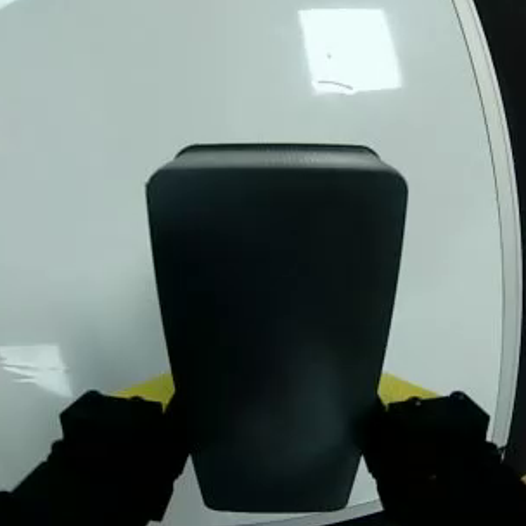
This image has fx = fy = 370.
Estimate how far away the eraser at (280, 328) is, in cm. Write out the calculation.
Actual size ≈ 4.9 cm
Edges: (163, 328), (388, 328)
Size in pixels = 388 - 163 = 225 px
Distance = focal length * actual size / size in pixels = 370 * 4.9 / 225 = 8.1 cm
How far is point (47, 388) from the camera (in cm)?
18.2
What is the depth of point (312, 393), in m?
0.080
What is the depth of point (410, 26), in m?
0.173
